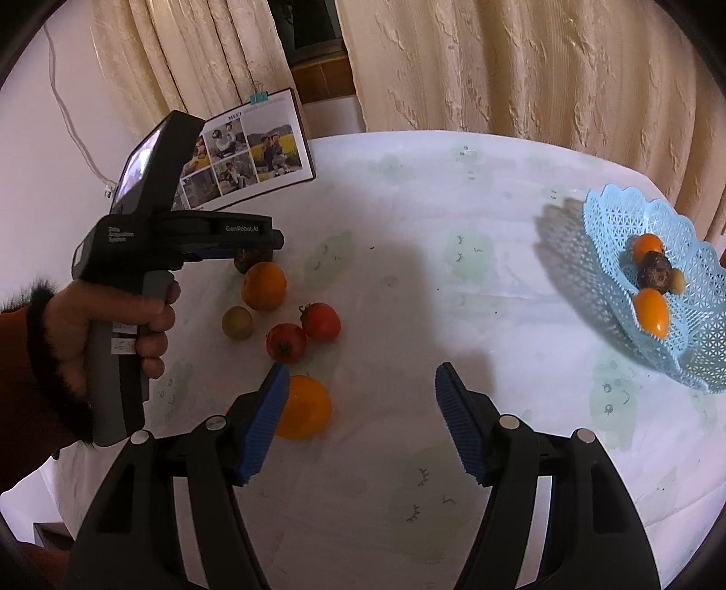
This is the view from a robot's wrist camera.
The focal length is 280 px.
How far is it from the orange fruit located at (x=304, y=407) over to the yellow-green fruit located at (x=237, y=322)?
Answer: about 95 mm
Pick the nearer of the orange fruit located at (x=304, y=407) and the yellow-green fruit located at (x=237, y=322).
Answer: the orange fruit
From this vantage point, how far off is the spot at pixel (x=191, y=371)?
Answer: about 198 mm
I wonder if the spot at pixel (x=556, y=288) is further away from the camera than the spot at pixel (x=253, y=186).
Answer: no
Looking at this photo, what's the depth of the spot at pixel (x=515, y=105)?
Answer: about 390 mm
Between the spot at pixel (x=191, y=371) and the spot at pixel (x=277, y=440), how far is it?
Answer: about 104 mm
